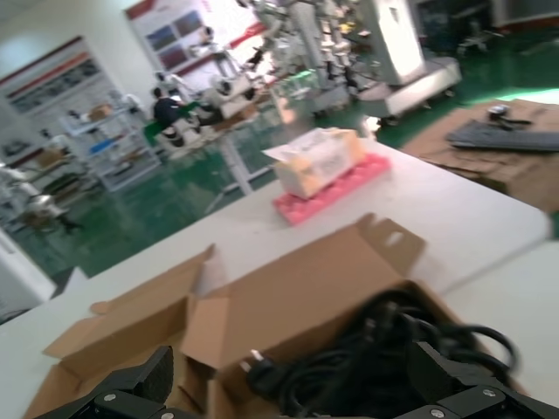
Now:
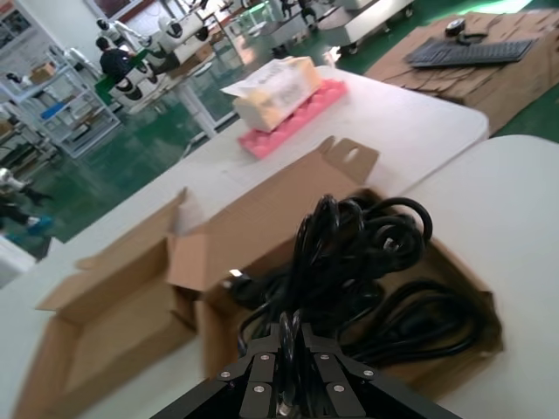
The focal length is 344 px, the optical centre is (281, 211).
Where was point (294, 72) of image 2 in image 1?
[338, 143]
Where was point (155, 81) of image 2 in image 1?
[199, 131]
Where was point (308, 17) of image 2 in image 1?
[350, 88]
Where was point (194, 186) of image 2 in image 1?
[222, 243]
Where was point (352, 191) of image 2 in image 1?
[394, 282]
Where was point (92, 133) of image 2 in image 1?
[132, 171]
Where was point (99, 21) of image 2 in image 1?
[157, 73]
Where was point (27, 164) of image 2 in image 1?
[67, 192]
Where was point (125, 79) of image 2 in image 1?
[171, 127]
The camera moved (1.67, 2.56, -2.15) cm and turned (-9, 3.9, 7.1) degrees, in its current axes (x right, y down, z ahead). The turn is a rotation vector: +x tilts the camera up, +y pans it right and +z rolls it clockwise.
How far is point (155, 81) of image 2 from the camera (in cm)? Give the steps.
Same point in image 1: (199, 131)
Lens distortion: small
Corrected for the turn = (199, 131) rotated by (9, -3.9, -7.1) degrees = (156, 82)
Shift in x = 156 - 155 = 1 px, too small to triangulate
Depth by eye: about 190.4 cm
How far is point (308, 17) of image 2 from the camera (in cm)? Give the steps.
Same point in image 1: (350, 88)
Lens distortion: small
Corrected for the turn = (350, 88) rotated by (9, -3.9, -7.1) degrees = (310, 18)
Shift in x = 310 - 308 = 2 px, too small to triangulate
Depth by eye: about 229.8 cm
